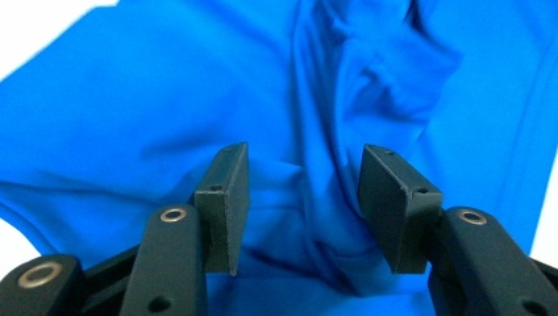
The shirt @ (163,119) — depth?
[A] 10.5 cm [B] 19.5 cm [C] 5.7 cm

[A]

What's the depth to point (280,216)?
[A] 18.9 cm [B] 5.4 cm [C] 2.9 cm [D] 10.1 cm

[D]

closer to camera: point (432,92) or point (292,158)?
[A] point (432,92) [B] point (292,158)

[B]

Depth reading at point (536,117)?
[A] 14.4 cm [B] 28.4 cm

[A]

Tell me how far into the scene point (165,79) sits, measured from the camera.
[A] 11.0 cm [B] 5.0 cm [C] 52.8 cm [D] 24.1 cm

[A]

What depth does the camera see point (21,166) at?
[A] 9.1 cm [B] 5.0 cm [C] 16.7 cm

[A]

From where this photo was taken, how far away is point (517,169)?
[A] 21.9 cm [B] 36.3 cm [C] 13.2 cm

[C]

